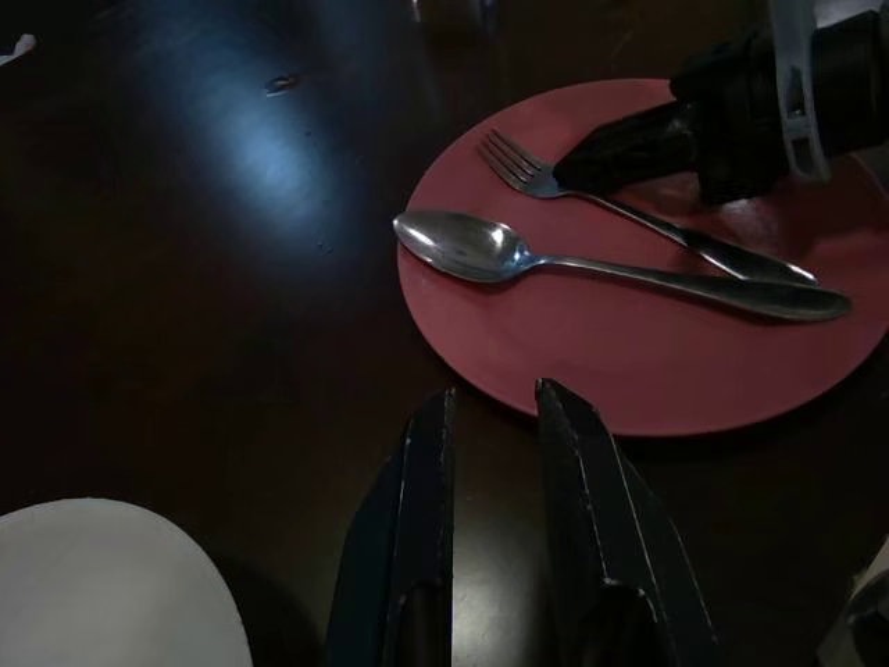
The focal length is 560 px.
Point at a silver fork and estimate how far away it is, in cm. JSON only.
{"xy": [520, 170], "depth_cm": 29.5}
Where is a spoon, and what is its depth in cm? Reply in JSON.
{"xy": [474, 249], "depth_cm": 25.8}
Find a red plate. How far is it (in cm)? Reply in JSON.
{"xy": [668, 367], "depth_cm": 21.7}
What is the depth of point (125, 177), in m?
0.38
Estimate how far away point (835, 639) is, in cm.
16.7
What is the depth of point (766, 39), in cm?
20.8
